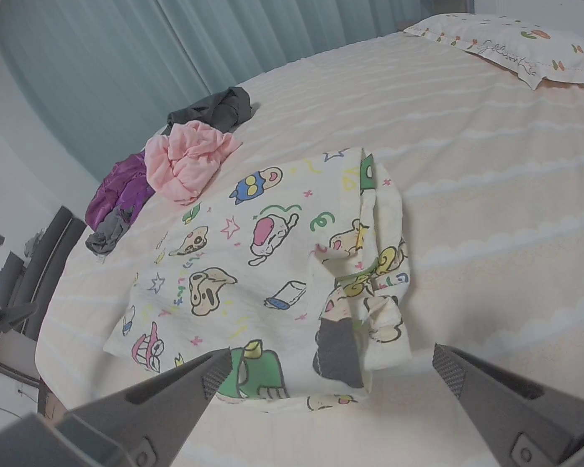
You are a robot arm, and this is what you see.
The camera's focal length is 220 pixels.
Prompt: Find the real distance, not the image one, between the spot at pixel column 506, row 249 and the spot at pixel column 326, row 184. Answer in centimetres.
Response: 16.2 cm

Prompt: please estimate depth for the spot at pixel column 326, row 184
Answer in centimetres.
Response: 18.0 cm

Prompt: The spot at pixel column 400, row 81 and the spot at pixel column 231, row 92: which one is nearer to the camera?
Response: the spot at pixel column 400, row 81

